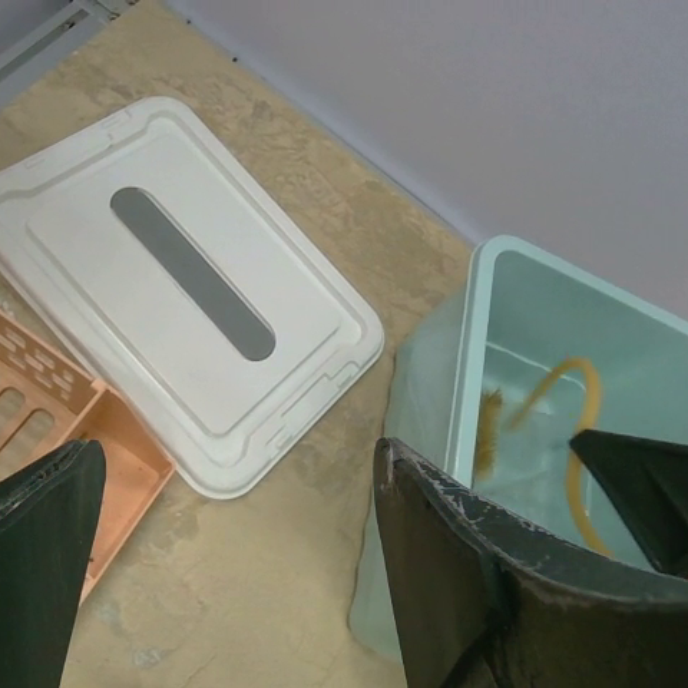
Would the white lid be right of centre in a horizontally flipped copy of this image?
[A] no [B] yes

[B]

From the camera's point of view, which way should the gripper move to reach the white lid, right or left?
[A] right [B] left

[B]

